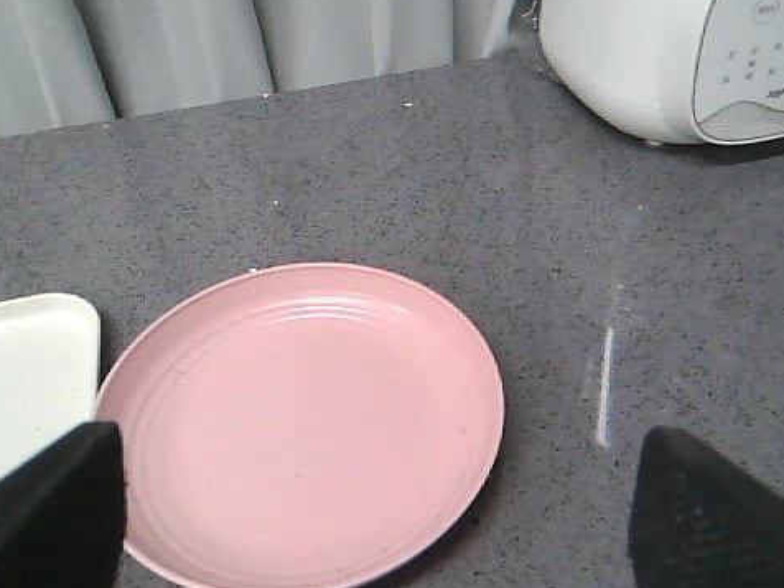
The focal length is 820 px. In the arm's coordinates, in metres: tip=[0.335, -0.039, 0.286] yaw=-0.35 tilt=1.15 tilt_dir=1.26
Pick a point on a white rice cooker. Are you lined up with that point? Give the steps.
White rice cooker: pixel (718, 17)
Going straight down, the gripper lands: below the image
Gap right in the image ≈ 0.186 m
Gap up in the image ≈ 0.381 m
Image right, in the arm's axes = (cos(yaw), sin(yaw)) = (cos(-0.35), sin(-0.35)) = (0.939, -0.343)
Image up, in the arm's axes = (-sin(yaw), cos(yaw)) = (0.343, 0.939)
Move = gap right · image right + gap up · image up = 0.186 · (0.939, -0.343) + 0.381 · (0.343, 0.939) = (0.305, 0.294) m
New position = tip + move = (0.335, -0.039) + (0.305, 0.294) = (0.640, 0.255) m
Distance to move = √(0.305² + 0.294²) = 0.424 m
Lined up (within 0.02 m)? 0.424 ≥ 0.02, so no
